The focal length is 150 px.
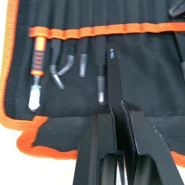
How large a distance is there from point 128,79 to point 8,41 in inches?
5.05

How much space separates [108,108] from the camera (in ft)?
0.28

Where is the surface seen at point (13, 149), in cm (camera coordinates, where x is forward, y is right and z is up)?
(14.0, -7.1, -5.1)

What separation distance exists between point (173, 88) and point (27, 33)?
15.6cm

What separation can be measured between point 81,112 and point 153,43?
0.327 ft

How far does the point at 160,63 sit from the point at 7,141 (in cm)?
15.9

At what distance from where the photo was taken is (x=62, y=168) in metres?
0.13

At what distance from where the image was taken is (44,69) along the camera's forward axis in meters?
0.15

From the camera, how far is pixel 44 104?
5.66 inches

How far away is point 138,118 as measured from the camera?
0.07 metres

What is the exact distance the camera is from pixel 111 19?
0.16m

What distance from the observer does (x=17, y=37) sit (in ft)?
0.53

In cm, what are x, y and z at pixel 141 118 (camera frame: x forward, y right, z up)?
(7.1, 2.4, -1.2)

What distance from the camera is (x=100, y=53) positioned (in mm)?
154

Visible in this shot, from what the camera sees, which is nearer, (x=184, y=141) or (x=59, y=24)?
(x=184, y=141)
